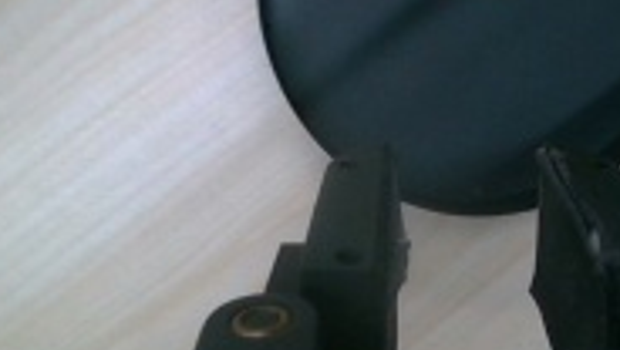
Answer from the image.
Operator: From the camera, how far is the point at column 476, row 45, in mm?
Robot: It's about 267 mm away.
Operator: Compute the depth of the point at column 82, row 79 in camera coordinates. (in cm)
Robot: That's 27.5 cm.
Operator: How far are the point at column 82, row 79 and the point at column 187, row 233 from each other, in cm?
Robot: It's about 6.7 cm.
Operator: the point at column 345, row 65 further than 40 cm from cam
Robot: No.
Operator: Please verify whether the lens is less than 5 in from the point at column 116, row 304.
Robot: No.
